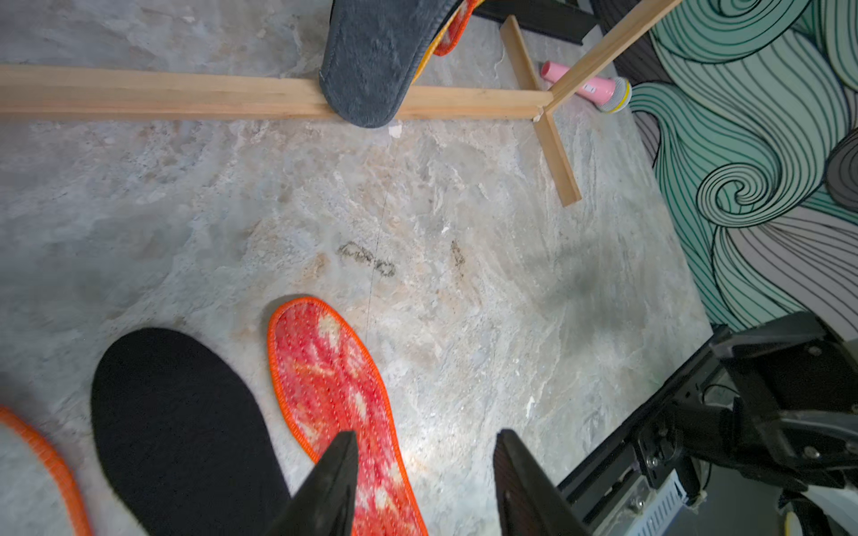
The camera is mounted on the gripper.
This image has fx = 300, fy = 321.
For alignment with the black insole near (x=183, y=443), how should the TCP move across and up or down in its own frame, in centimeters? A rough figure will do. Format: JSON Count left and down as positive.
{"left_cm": 15, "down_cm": 9}

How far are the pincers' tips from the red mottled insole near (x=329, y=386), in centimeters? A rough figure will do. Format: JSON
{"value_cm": 16}

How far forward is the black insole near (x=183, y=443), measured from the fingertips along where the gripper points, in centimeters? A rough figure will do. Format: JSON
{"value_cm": 6}

